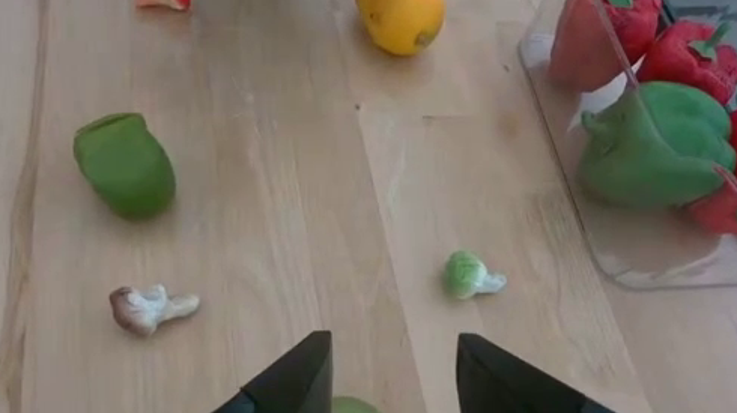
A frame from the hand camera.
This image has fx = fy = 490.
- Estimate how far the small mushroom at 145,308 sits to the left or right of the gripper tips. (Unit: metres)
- 0.107m left, approximately.
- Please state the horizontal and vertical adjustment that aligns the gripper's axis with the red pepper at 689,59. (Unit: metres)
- It's 0.210m right and 0.072m up in the gripper's frame.
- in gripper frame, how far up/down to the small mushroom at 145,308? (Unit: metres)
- Go 0.041m down.
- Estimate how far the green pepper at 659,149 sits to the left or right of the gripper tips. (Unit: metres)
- 0.169m right, approximately.
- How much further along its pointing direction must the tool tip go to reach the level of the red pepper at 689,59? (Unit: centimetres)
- Still 25.2cm.
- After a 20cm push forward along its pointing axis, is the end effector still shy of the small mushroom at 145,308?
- no
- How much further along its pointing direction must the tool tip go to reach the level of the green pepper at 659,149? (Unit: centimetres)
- It's 19.6cm.
